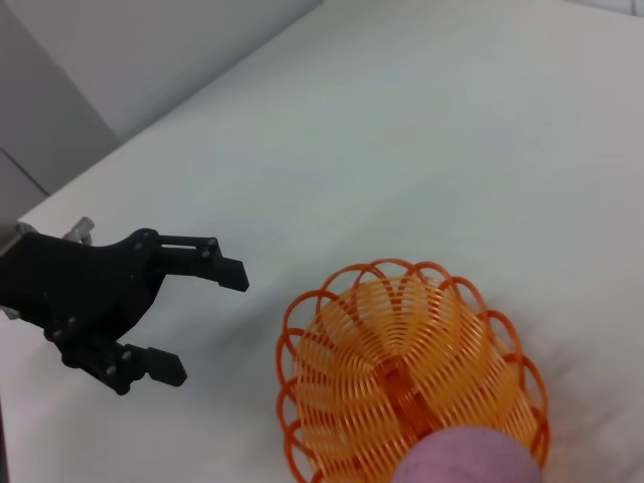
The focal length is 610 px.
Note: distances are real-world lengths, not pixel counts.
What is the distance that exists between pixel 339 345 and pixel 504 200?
153mm

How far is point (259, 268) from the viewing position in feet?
1.544

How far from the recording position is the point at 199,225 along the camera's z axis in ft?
1.789

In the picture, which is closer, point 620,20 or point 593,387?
point 593,387

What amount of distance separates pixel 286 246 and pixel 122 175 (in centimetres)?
29.2

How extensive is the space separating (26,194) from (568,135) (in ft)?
3.077

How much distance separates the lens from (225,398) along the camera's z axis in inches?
15.49

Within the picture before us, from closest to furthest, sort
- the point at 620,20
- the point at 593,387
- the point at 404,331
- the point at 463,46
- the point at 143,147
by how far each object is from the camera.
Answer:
1. the point at 593,387
2. the point at 404,331
3. the point at 620,20
4. the point at 463,46
5. the point at 143,147

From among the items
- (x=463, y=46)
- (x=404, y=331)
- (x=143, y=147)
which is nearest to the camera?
(x=404, y=331)

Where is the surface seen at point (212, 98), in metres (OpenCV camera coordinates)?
(-0.135, -0.172, 0.720)

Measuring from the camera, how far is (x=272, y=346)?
0.408m

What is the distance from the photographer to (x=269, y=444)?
357 mm

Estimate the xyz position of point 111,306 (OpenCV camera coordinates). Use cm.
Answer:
(-11.2, 3.2, 31.8)

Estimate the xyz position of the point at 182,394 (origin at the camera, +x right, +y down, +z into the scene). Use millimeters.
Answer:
(-98, 102, 412)

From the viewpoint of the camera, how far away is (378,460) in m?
0.304

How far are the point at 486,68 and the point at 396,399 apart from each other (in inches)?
12.67

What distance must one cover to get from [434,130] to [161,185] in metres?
0.289

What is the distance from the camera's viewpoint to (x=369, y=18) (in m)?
0.689

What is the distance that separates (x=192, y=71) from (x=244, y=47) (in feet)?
0.232

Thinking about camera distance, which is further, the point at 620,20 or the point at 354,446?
the point at 620,20

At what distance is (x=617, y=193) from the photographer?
1.236ft

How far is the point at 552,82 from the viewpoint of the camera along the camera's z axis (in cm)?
47.5

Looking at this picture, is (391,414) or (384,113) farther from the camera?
(384,113)
